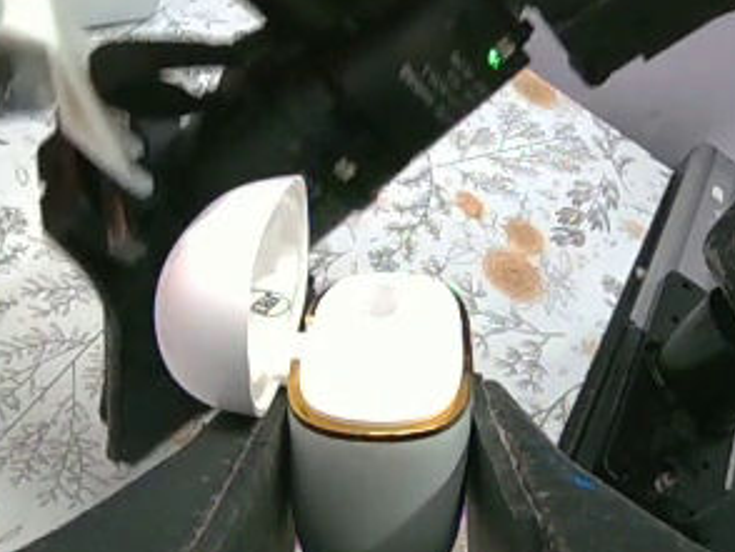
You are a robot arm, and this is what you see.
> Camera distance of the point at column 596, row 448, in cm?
50.2 cm
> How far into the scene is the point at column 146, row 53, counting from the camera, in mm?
278 mm
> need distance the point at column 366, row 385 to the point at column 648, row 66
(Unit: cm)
71.2 cm
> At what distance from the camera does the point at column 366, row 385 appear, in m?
0.119 m
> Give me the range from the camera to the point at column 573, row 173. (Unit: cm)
68.2 cm
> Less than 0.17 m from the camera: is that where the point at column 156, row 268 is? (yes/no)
No
